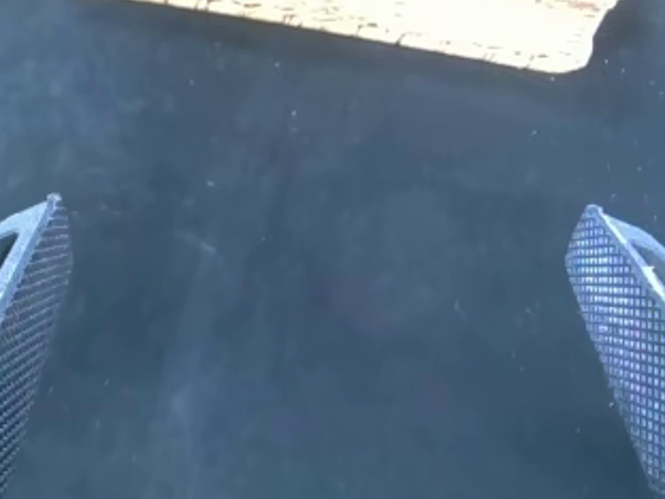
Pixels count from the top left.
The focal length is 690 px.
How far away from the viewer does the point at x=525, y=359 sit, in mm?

386 millimeters from the camera.

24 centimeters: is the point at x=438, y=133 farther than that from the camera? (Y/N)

Y.

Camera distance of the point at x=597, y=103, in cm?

I'd say 47.7 centimeters.

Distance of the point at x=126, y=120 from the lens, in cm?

The point at x=126, y=120 sits about 44.2 centimeters away.

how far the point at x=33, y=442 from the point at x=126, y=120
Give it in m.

That's roughly 0.210 meters.

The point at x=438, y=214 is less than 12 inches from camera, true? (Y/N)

N.

